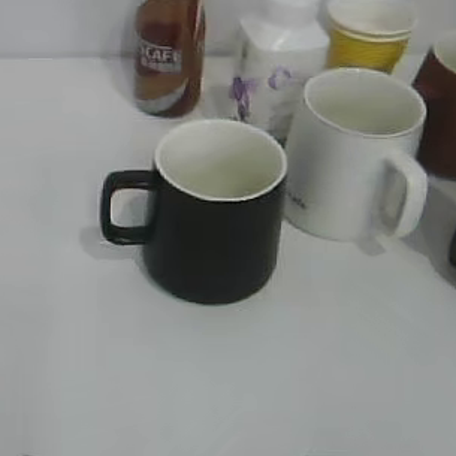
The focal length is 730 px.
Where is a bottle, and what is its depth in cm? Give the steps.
Pixel: (169, 20)
Opposite edges: (137, 48), (201, 49)
Span in pixels = sqrt((201 - 137)^2 + (49 - 48)^2) = 64 px
Physical span ≈ 5.0 cm
Distance from the camera = focal length * physical span / span in pixels = 730 * 5.0 / 64 = 57.0 cm
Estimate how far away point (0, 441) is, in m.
0.394
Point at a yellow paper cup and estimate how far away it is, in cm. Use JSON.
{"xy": [373, 20], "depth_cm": 60.6}
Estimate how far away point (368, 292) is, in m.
0.481
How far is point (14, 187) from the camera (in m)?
0.543
